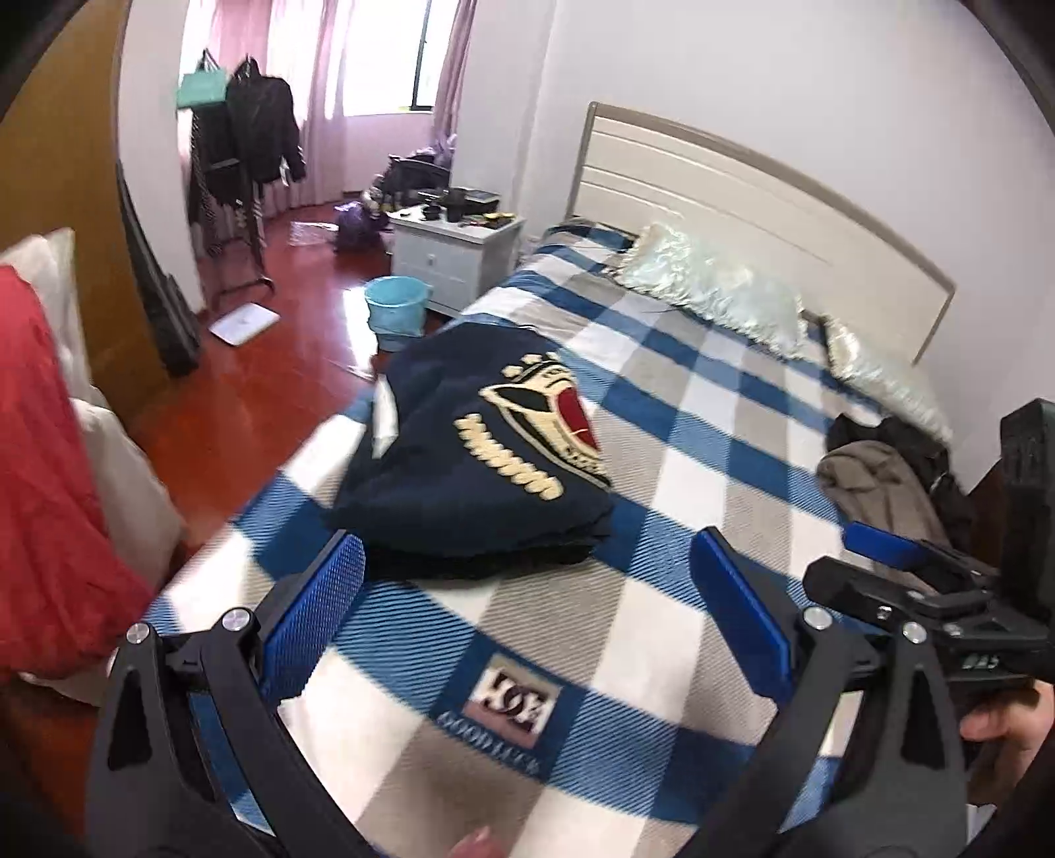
nearer the camera? the folded navy garment or the blue bucket
Reply in plain English. Answer: The nearer to the camera, of the folded navy garment and the blue bucket, is the folded navy garment.
Measure the width of the folded navy garment from the image. Reply in plain English. Answer: The width of the folded navy garment is 30.0 centimetres.
